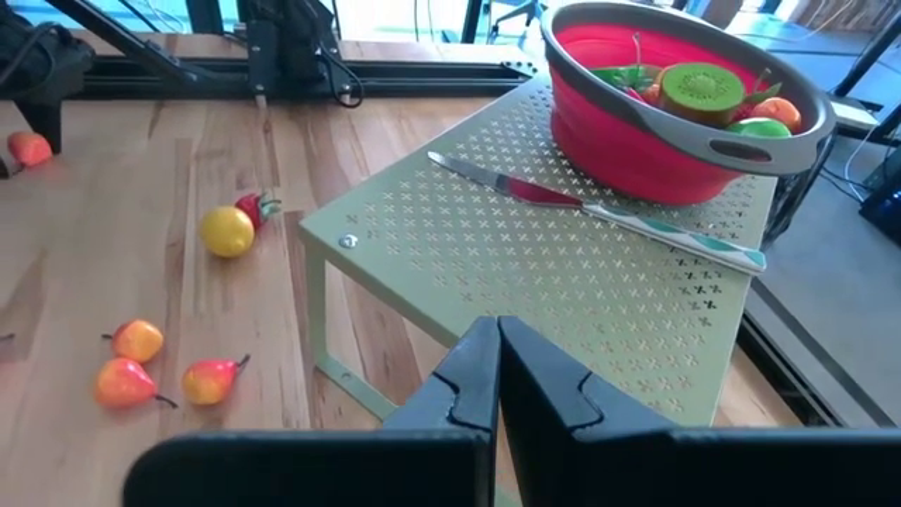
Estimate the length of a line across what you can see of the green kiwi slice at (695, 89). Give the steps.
True size ~ 4.7 cm
Endpoints: (662, 80), (739, 103)
Apparent size = sqrt((739 - 662)**2 + (103 - 80)**2) = 80 px
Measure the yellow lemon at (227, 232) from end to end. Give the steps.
True size ~ 4.5 cm
Endpoints: (227, 206), (227, 257)
Apparent size = 257 - 206 = 51 px
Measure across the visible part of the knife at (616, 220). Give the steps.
True size ~ 21.3 cm
Endpoints: (445, 168), (765, 265)
Apparent size = sqrt((765 - 445)**2 + (265 - 168)**2) = 334 px
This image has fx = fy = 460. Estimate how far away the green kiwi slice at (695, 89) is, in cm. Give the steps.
Distance = focal length * true size / apparent size = 460 * 4.7 / 80 = 27.0 cm
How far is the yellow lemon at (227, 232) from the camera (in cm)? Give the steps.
Distance = focal length * true size / apparent size = 460 * 4.5 / 51 = 40.6 cm
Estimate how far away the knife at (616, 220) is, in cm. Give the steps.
Distance = focal length * true size / apparent size = 460 * 21.3 / 334 = 29.3 cm
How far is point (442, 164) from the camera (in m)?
0.31
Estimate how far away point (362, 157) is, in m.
0.55
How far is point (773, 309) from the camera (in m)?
1.76
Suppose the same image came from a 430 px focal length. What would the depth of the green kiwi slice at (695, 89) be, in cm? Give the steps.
Distance = focal length * true size / apparent size = 430 * 4.7 / 80 = 25.3 cm
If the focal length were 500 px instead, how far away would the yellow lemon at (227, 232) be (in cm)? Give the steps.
Distance = focal length * true size / apparent size = 500 * 4.5 / 51 = 44.1 cm
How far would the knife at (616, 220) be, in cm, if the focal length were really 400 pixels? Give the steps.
Distance = focal length * true size / apparent size = 400 * 21.3 / 334 = 25.5 cm
